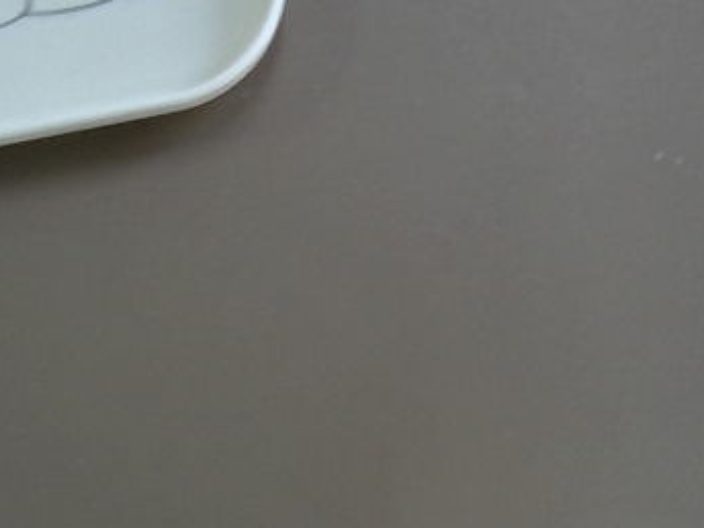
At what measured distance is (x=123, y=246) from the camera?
24.9 cm

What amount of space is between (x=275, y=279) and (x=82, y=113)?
0.066 metres

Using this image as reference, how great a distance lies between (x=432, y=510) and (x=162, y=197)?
10.7 centimetres

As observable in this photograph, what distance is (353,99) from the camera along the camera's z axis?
25.2 centimetres

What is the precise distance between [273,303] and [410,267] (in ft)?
0.120

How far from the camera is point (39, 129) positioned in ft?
0.804

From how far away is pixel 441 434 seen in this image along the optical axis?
23.8 centimetres

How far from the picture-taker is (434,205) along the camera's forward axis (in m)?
0.247

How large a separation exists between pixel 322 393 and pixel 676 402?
8.7cm

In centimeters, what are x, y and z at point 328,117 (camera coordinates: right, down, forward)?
(-0.6, -3.8, 25.1)

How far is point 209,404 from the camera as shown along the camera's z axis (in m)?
0.241

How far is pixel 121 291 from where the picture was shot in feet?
0.810

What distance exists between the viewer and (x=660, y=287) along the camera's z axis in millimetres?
242

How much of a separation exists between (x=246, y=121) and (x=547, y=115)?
3.08 inches

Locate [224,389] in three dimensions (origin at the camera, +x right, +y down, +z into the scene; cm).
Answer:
(-3.3, 3.3, 24.2)

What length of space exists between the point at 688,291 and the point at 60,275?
6.36 inches

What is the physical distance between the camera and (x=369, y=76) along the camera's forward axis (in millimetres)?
253

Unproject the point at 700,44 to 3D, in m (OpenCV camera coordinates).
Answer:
(0.089, -0.056, 0.251)
